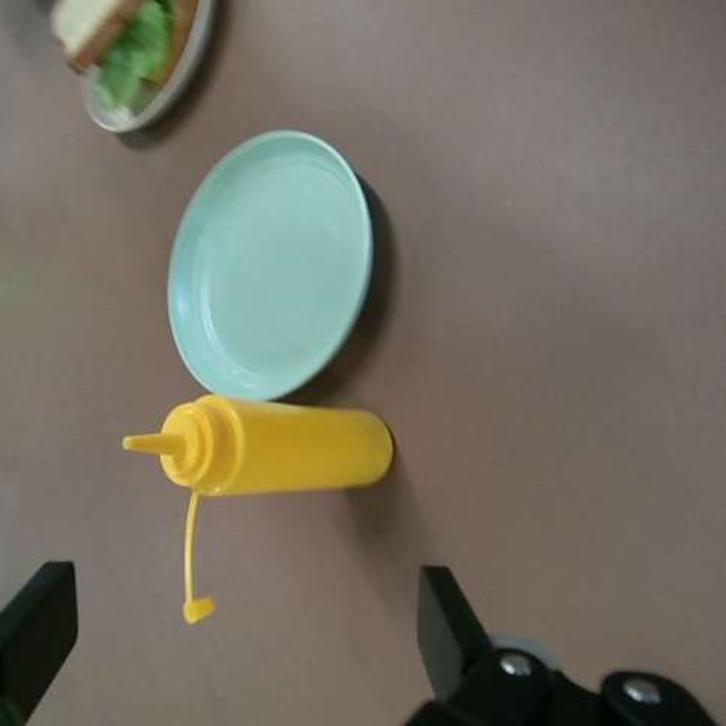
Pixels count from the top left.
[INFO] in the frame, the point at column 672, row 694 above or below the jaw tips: below
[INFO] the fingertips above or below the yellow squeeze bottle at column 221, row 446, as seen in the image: below
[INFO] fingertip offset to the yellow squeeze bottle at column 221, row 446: 1.8 centimetres to the left, 1.6 centimetres up, 8.4 centimetres forward
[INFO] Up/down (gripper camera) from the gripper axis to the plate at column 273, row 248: up
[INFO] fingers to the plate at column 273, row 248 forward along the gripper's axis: 29.4 centimetres
